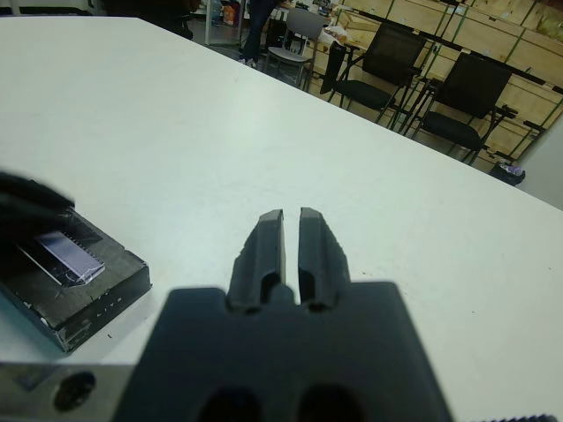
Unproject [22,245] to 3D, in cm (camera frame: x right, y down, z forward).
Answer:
(-14.5, 1.9, 14.7)

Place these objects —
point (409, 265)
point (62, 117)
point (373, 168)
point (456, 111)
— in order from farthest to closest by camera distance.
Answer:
point (456, 111)
point (373, 168)
point (62, 117)
point (409, 265)

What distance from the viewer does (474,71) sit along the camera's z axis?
1.743 metres

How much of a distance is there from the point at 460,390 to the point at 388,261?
0.111m

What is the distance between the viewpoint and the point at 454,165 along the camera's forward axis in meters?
0.478

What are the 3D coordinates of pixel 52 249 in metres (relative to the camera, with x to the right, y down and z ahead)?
(-0.130, 0.022, 0.150)

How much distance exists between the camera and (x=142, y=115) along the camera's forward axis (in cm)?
35.6

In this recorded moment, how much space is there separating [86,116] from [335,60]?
6.867 feet

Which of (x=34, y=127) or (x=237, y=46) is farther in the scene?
(x=237, y=46)

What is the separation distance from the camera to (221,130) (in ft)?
1.230

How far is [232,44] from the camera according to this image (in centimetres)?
322.6

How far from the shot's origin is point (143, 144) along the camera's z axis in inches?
12.04

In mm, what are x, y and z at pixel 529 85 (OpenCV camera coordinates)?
(1639, -835, 1676)

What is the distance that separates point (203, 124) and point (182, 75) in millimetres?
194

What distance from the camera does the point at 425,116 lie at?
6.038 feet

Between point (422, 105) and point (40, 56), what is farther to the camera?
point (422, 105)

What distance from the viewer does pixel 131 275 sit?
6.00 inches

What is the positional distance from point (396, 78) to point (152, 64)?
2018 mm

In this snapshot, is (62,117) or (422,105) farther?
(422,105)

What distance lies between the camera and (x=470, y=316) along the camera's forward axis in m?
0.219

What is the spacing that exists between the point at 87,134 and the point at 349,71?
2229mm

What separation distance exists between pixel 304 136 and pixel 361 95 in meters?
1.726

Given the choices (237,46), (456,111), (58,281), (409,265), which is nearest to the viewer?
(58,281)
